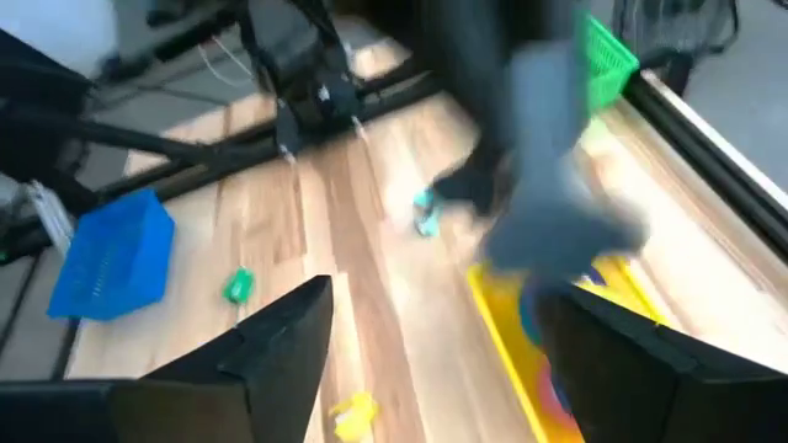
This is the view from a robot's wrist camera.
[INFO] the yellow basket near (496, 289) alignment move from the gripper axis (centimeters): 7.6 right; 12.9 down
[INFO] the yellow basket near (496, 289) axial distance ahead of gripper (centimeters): 22.1
